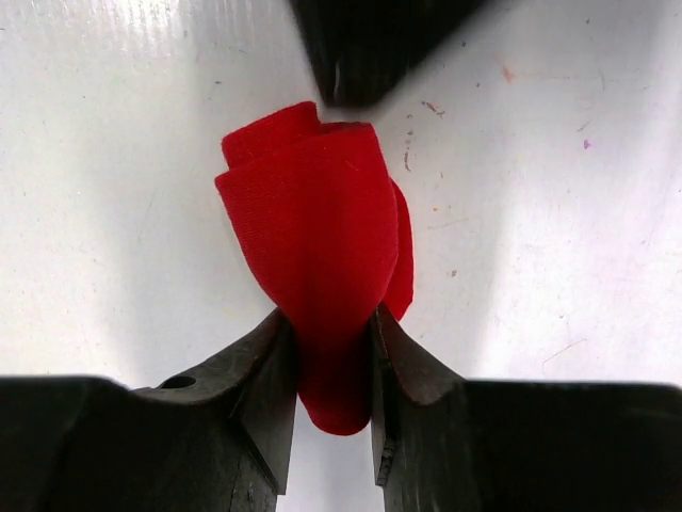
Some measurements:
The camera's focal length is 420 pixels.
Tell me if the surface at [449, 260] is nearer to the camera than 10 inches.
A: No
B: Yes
B

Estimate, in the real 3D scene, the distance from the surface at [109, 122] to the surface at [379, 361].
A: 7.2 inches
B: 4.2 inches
B

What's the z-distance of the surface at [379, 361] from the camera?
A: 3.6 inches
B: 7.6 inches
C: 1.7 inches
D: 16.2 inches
A

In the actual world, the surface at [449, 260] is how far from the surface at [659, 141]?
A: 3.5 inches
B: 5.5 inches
A

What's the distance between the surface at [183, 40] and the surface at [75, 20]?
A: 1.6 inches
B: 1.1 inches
B

